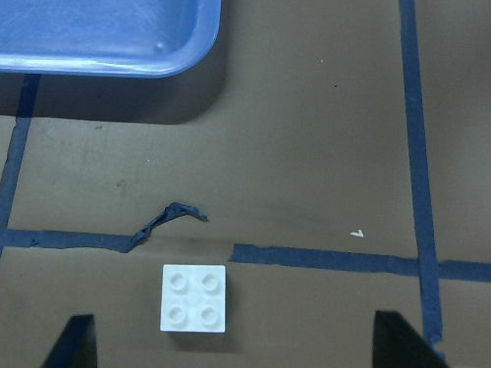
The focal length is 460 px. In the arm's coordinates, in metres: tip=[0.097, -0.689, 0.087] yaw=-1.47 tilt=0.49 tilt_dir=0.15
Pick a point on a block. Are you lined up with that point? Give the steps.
Block: pixel (192, 288)
Spot straight below the gripper: (226, 329)
Offset right in the image ≈ -0.016 m
Offset up in the image ≈ 0.020 m
Image right, in the arm's axes = (cos(yaw), sin(yaw)) = (cos(-1.47), sin(-1.47)) = (0.101, -0.995)
Image up, in the arm's axes = (-sin(yaw), cos(yaw)) = (0.995, 0.101)
Move = offset right × image right + offset up × image up = -0.016 × (0.101, -0.995) + 0.020 × (0.995, 0.101) = (0.018, 0.018) m
Goal = tip + move = (0.097, -0.689) + (0.018, 0.018) = (0.115, -0.671) m
Distance to move = √(0.018² + 0.018²) = 0.025 m
Lined up (within 0.02 m)? 0.025 ≥ 0.02, so no
